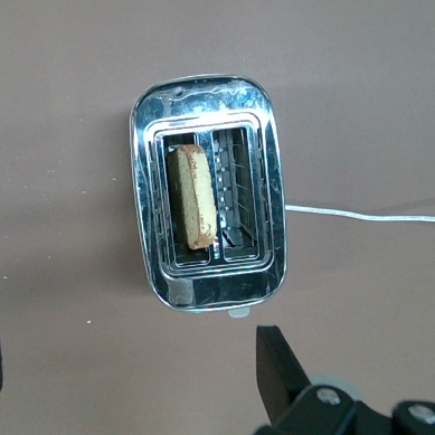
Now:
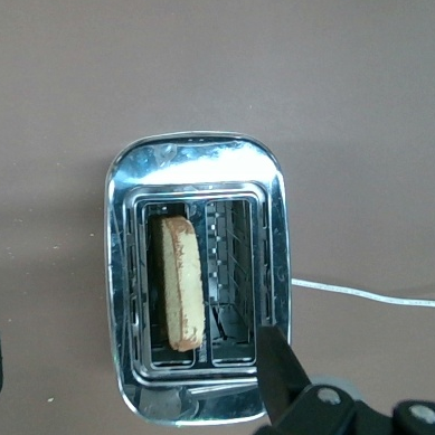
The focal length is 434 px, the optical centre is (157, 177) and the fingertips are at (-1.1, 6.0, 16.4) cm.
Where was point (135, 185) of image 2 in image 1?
[154, 120]
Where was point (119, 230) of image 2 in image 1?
[143, 158]
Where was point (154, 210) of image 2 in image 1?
[170, 142]
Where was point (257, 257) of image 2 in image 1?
[255, 173]
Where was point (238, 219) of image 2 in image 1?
[238, 149]
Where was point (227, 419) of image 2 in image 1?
[239, 302]
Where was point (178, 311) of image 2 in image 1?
[195, 214]
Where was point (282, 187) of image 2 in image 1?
[272, 114]
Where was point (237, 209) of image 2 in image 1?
[237, 140]
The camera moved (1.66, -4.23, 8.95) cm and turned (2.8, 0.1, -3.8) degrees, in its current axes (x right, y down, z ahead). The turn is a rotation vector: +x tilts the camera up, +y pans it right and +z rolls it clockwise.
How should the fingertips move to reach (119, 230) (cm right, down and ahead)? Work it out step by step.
Match in image 1: (143, 158)
Lens distortion: small
Without the rotation = (143, 158) rotated by (-2.8, -0.1, 3.8) degrees = (143, 178)
Parallax in y = 178 - 230 = -52 px
Pixels from centre = 178 - 177 = 1 px
Depth = (focal length * move down - pixels from centre * move ahead) / parallax = (434 * (-4.23) - 1 * 8.95) / (-52) = (-1835.82 - 8.95) / (-52) = -1844.77 / (-52) = 35.5 cm
Right of the camera = (x - centre x) * depth / focal length = (119 - 157) * 35.5 / 434 = -3.1 cm
Down from the camera = (y - centre y) * depth / focal length = (230 - 177) * 35.5 / 434 = 4.3 cm
From the fingertips = (right, down, depth) - fingertips = (-3.1, 4.3, 35.5) - (-1.1, 6.0, 16.4) = (-2.0, -1.7, 19.1) cm
Would the fingertips close on that exact spot? no
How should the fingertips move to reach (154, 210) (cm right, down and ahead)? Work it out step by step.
Match in image 1: (170, 142)
Lens distortion: small
Without the rotation = (170, 142) rotated by (-2.8, -0.1, 3.8) degrees = (171, 164)
Parallax in y = 164 - 210 = -46 px
Pixels from centre = 164 - 177 = -13 px
Depth = (focal length * move down - pixels from centre * move ahead) / parallax = (434 * (-4.23) - (-13) * 8.95) / (-46) = (-1835.82 - (-116.35)) / (-46) = -1719.47 / (-46) = 37.4 cm
Right of the camera = (x - centre x) * depth / focal length = (154 - 157) * 37.4 / 434 = -0.3 cm
Down from the camera = (y - centre y) * depth / focal length = (210 - 177) * 37.4 / 434 = 2.8 cm
From the fingertips = (right, down, depth) - fingertips = (-0.3, 2.8, 37.4) - (-1.1, 6.0, 16.4) = (0.8, -3.2, 21.0) cm
Would the fingertips close on that exact spot? no
